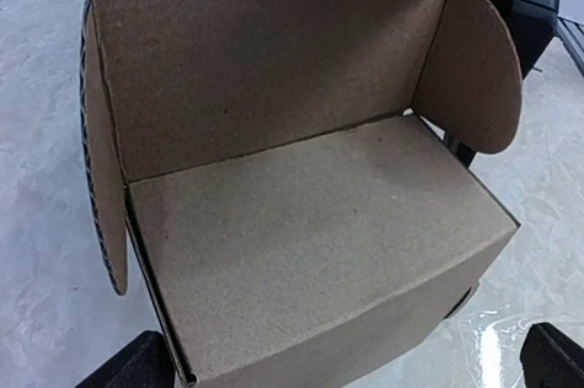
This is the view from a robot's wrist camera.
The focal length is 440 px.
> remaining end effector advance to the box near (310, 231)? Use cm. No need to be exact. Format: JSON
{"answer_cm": 3}
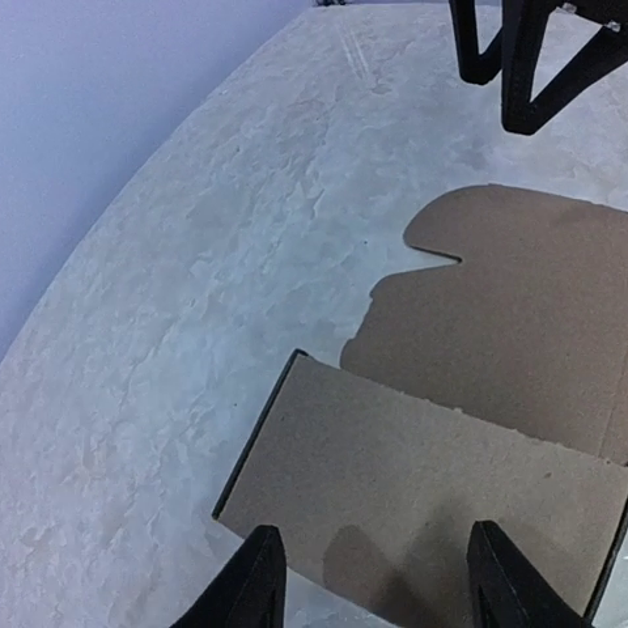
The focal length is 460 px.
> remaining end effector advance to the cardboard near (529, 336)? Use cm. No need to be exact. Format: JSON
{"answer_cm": 14}
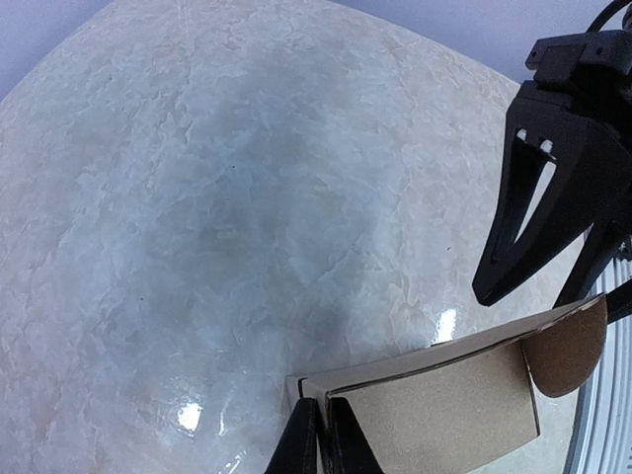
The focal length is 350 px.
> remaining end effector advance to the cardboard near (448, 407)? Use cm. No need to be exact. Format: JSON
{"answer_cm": 2}
